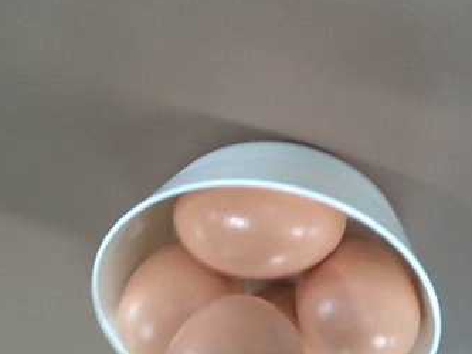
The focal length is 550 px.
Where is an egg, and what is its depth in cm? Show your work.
Pixel: (258, 232)
Edges: (177, 229), (341, 237)
Size in pixels = sqrt((341 - 177)^2 + (237 - 229)^2) = 164 px
Real size ≈ 5.5 cm
Distance from the camera = focal length * real size / size in pixels = 550 * 5.5 / 164 = 18.4 cm
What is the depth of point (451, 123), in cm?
18.7
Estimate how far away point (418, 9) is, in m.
0.168
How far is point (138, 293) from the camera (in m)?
0.193
